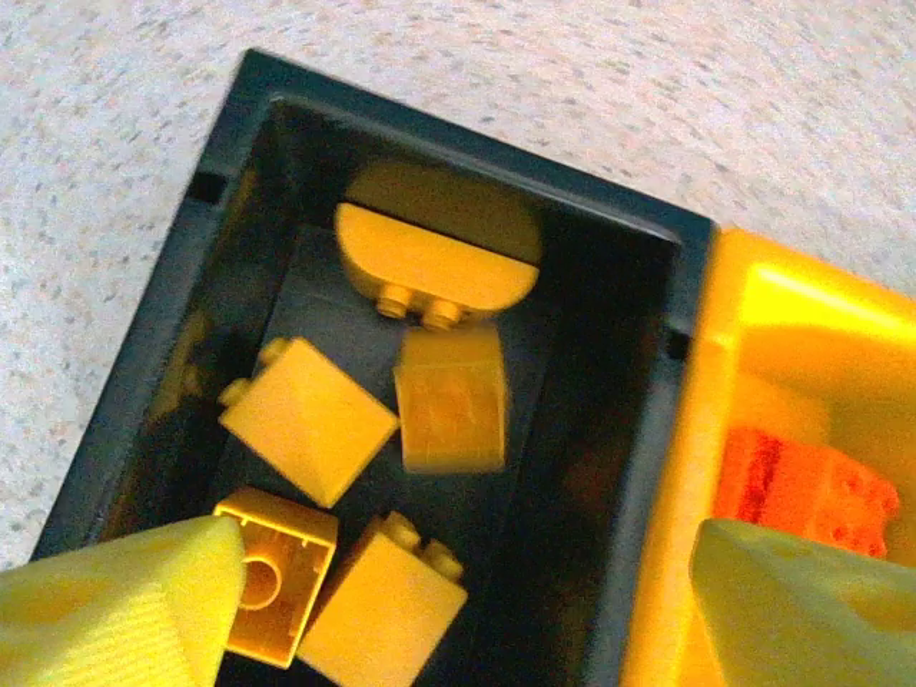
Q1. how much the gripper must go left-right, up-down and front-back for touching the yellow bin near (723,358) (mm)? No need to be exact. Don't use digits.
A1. Sixty-one millimetres right; nine millimetres up; fifty millimetres forward.

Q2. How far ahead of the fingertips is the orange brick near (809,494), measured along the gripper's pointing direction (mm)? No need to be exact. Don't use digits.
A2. Seventy-one millimetres.

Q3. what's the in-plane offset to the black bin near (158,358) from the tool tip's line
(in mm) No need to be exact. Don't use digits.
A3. Sixty-two millimetres left; twenty millimetres up.

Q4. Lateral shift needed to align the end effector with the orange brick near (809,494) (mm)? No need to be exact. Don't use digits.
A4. One hundred eleven millimetres right.

